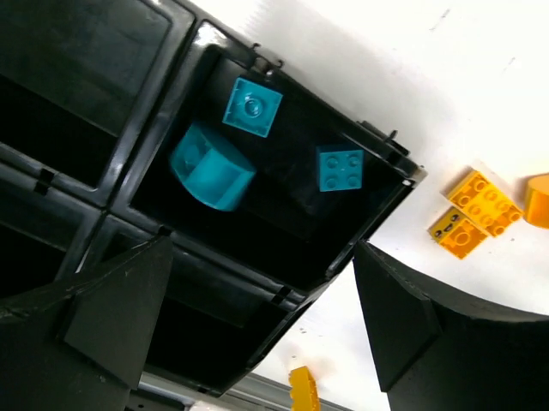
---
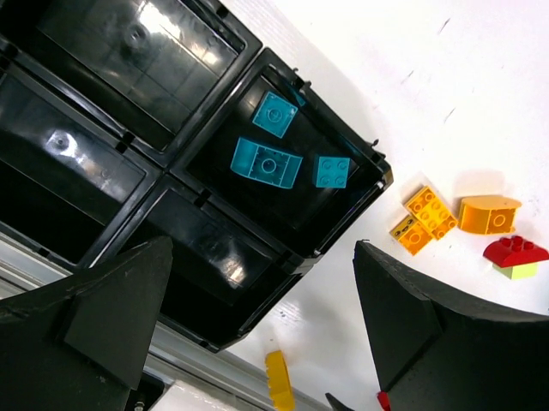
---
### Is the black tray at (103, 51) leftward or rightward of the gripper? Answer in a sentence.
With respect to the fingers, the black tray at (103, 51) is located on the left.

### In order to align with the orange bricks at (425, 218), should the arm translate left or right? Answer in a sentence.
Relative to the gripper, the orange bricks at (425, 218) is on the right.

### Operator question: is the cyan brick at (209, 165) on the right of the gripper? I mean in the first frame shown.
no

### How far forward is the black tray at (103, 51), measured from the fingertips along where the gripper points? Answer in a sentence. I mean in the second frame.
The black tray at (103, 51) lies ahead of the gripper tips, along the gripper axis, by 21.1 centimetres.

